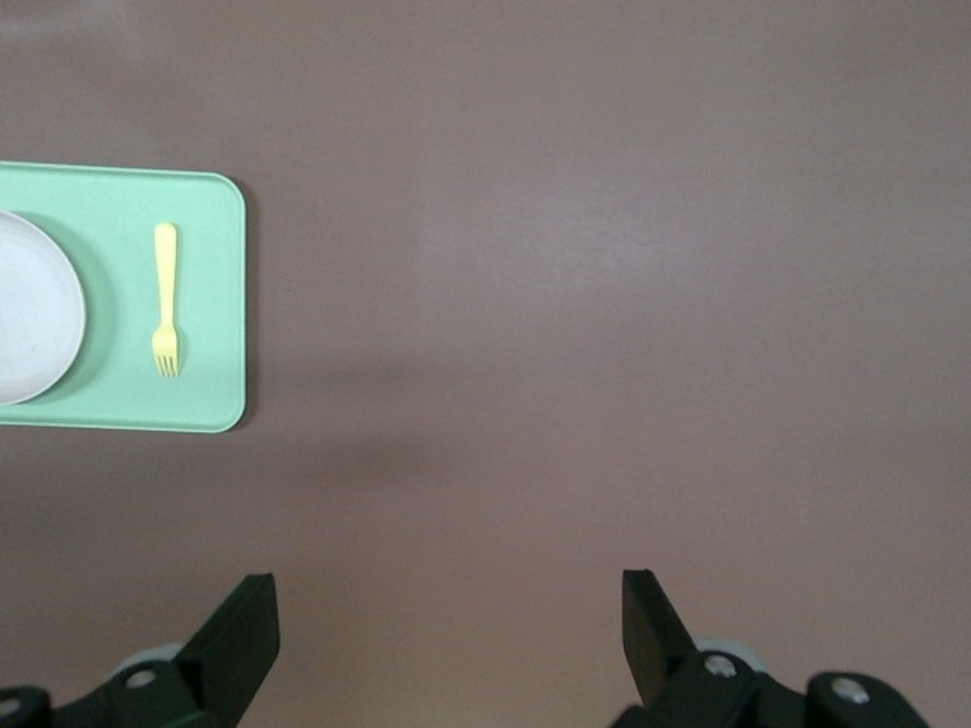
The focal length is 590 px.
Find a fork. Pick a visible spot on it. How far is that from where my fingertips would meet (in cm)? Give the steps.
Where the fingertips would meet: pixel (450, 580), depth ≈ 16.4 cm
Fork: pixel (163, 340), depth ≈ 60.6 cm
Forward = object depth - fingertip depth = 60.6 - 16.4 = 44.2 cm
Right of the fingertips ≈ -32.8 cm
Down from the fingertips ≈ -8.7 cm
Distance = sqrt(forward^2 + right^2 + down^2) = sqrt(44.2^2 + (-32.8)^2 + (-8.7)^2) = 55.7 cm
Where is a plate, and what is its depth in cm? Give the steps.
Pixel: (41, 296)
Edge pixels: (42, 232), (42, 392)
Size in pixels = 392 - 232 = 160 px
Physical size ≈ 16.2 cm
Distance from the camera = focal length * physical size / size in pixels = 590 * 16.2 / 160 = 59.7 cm
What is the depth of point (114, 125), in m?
0.582
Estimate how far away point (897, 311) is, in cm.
62.1
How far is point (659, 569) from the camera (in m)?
0.654
